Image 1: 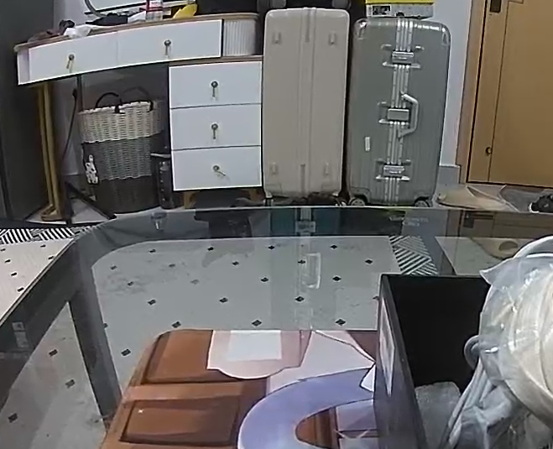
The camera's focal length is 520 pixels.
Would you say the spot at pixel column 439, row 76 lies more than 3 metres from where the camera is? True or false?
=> False
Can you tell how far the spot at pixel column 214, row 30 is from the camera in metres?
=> 1.76 metres
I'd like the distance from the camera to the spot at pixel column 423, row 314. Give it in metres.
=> 0.22 metres
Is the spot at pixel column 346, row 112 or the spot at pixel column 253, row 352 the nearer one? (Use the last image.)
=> The spot at pixel column 253, row 352
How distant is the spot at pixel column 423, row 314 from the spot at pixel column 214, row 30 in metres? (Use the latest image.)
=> 1.74 metres
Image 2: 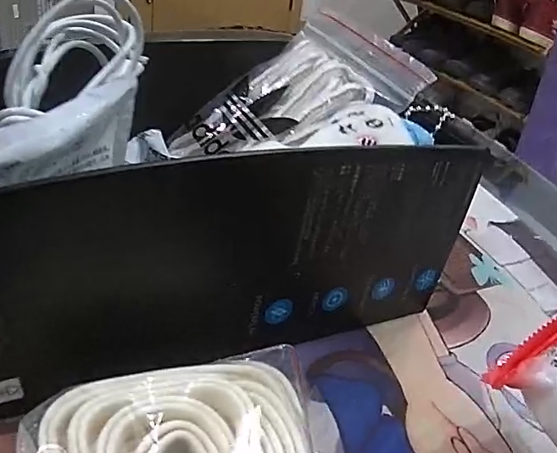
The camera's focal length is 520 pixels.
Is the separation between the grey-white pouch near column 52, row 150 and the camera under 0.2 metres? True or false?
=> True
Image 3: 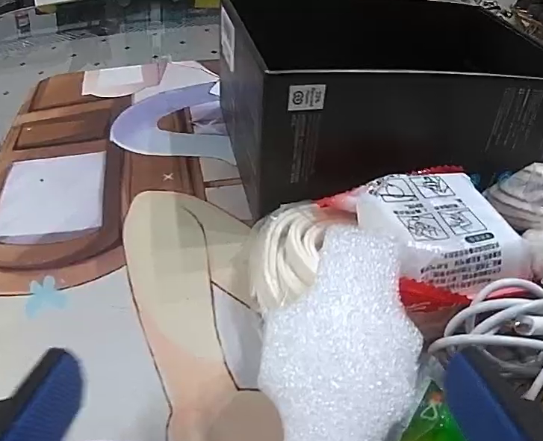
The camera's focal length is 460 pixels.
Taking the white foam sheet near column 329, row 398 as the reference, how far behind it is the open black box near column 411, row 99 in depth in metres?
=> 0.06 metres
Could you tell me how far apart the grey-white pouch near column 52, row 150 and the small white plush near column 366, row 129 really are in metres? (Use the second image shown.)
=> 0.09 metres
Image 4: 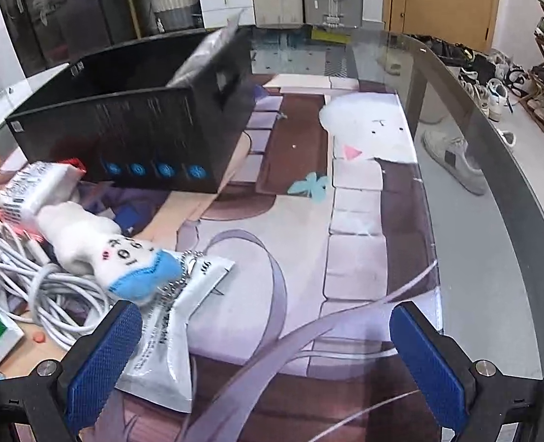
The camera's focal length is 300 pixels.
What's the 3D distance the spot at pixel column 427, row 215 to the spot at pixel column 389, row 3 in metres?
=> 2.30 metres
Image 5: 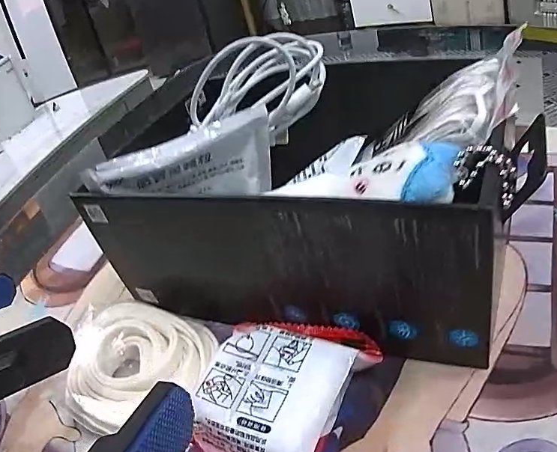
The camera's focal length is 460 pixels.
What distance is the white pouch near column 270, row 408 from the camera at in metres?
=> 0.14 metres
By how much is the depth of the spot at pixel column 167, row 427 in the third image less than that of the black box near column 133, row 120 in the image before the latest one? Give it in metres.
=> 0.02 metres
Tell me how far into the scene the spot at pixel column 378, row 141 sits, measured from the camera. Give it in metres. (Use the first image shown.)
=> 1.82 metres
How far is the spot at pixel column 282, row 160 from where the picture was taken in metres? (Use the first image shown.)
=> 1.91 metres
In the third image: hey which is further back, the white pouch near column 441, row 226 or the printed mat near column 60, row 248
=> The printed mat
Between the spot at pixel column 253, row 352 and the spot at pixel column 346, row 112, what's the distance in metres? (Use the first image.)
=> 1.64 metres
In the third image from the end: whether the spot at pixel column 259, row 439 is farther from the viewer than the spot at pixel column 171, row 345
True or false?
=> False
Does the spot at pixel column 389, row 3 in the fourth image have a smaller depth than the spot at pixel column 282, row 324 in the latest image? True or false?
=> False
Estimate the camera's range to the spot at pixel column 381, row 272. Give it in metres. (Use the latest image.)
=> 0.14 metres
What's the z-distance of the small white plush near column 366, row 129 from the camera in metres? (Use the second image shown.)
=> 0.16 metres
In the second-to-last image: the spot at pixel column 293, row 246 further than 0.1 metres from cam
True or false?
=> True
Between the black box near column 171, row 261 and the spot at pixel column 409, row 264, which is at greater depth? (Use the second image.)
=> The spot at pixel column 409, row 264
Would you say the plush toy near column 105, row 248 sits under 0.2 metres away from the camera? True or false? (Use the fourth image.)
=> True
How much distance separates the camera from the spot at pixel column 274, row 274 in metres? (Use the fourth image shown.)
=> 0.15 metres
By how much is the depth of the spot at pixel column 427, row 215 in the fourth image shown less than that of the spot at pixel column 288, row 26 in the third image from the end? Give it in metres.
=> 0.08 metres
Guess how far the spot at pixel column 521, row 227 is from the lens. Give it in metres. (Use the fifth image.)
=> 0.20 metres
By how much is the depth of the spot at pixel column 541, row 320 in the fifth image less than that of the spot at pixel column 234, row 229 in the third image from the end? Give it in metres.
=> 0.04 metres
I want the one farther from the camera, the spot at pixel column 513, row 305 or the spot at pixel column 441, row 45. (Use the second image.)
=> The spot at pixel column 441, row 45
